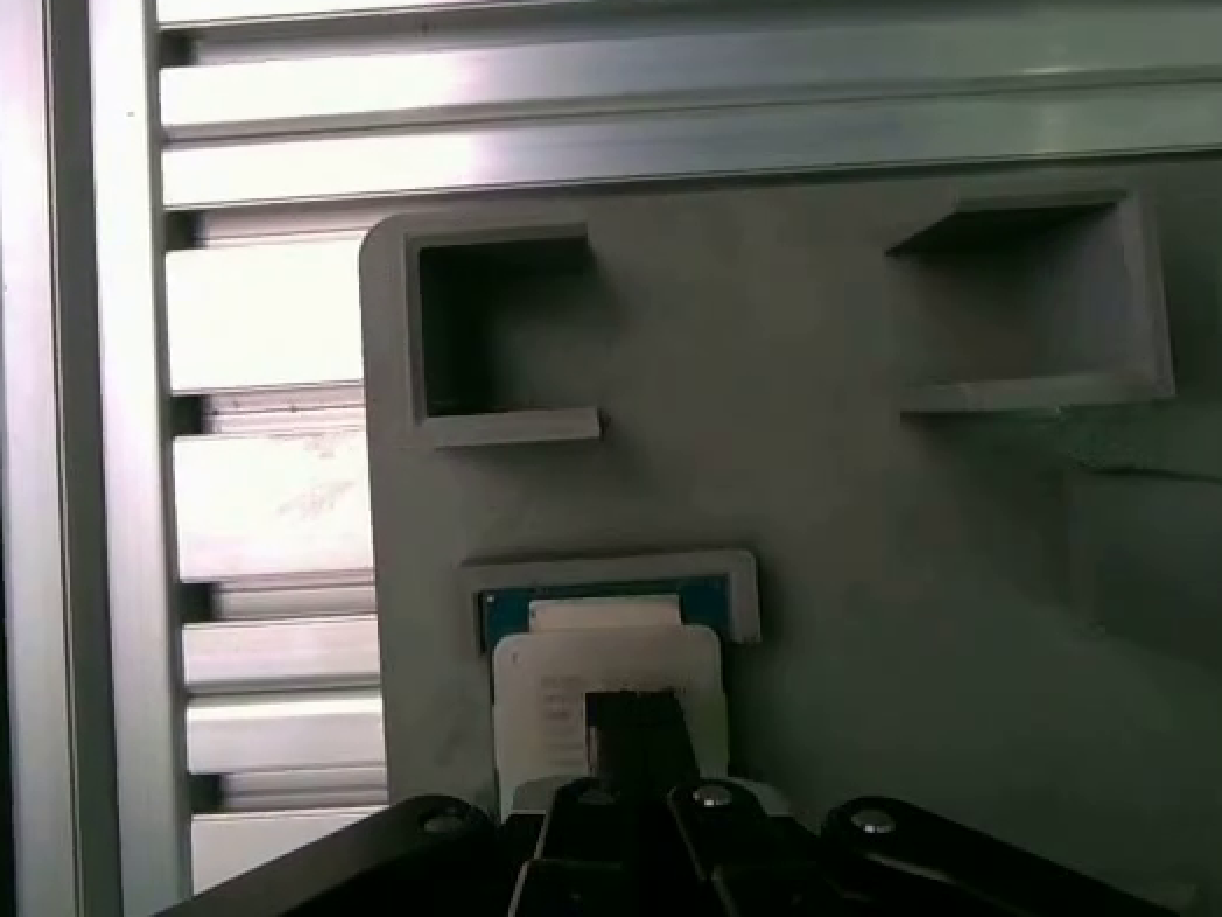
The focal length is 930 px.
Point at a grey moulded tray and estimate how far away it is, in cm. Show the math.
Location: (1027, 292)
Endpoints: (896, 312), (1161, 290)
Apparent span = sqrt((1161 - 896)^2 + (312 - 290)^2) = 266 px
Real span ≈ 5.0 cm
Depth = focal length * real span / apparent span = 930 * 5.0 / 266 = 17.5 cm
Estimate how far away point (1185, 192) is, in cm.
19.1
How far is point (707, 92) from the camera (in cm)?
20.0
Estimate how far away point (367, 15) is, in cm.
20.1
